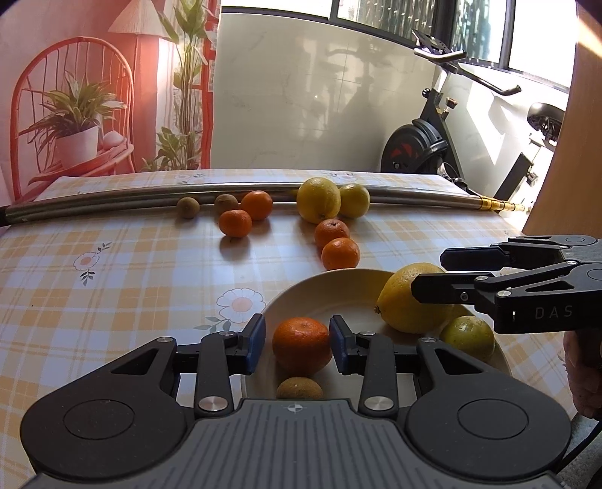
the smaller lemon @ column 466, row 337 distance to camera	0.165 meters
the mandarin @ column 301, row 346 depth from viewpoint	0.146 meters
the plate @ column 327, row 277 distance to camera	0.224 meters
lens-to-spot at pixel column 354, row 158 distance	1.568 meters
